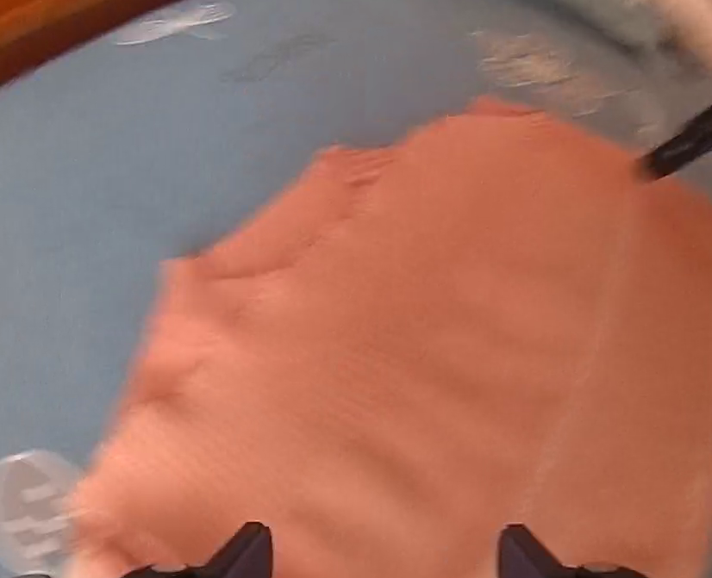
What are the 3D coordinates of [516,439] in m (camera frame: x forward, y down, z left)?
(0.289, 0.069, -0.075)

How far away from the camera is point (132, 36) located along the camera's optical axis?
0.518m

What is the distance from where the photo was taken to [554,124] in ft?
1.626

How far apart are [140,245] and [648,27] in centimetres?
71.1

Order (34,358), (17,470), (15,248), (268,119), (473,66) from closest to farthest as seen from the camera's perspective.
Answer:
(17,470) → (34,358) → (15,248) → (268,119) → (473,66)

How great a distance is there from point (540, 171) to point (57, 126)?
1.143ft

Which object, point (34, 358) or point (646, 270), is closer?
point (34, 358)

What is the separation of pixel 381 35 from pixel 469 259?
0.976 feet

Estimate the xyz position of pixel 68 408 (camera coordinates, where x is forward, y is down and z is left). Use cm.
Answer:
(28.5, 5.4, 13.9)

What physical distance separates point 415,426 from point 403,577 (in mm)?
71

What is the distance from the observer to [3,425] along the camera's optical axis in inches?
10.74

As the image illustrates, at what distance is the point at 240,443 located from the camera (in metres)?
0.268

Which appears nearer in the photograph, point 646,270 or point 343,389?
point 343,389

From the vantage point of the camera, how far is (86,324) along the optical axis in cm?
31.8

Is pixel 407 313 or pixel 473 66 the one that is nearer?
pixel 407 313

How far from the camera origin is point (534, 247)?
387 mm

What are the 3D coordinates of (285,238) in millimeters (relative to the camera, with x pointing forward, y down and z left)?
(361, -29, 39)

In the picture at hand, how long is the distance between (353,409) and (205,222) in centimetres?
15.8

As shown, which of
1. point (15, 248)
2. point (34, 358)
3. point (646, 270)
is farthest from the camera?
point (646, 270)

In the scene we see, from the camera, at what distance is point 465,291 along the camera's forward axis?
1.148 feet

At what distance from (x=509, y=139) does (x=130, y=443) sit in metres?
0.347

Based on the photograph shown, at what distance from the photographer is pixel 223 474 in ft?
0.845

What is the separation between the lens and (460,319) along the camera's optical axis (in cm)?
33.5
